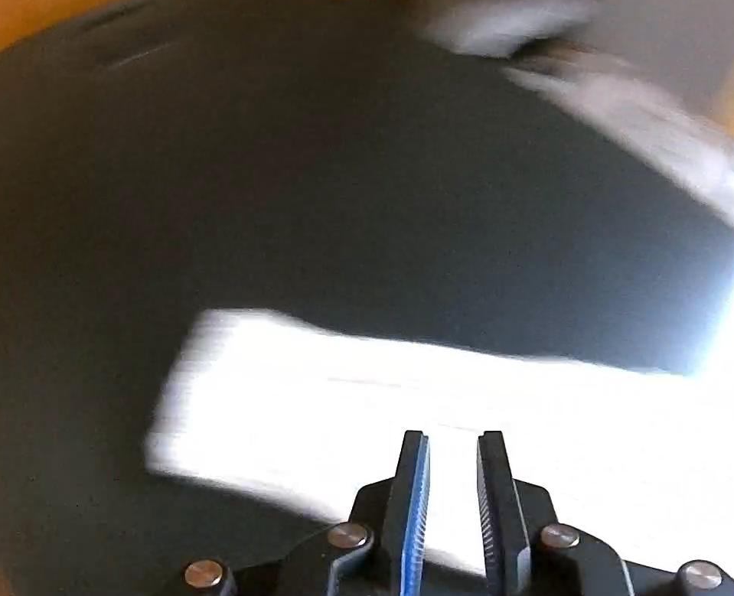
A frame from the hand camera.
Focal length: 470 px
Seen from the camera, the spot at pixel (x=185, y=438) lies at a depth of 17.2 cm.
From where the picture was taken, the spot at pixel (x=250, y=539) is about 15.0 cm away.
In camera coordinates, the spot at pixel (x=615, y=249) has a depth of 24.3 cm.
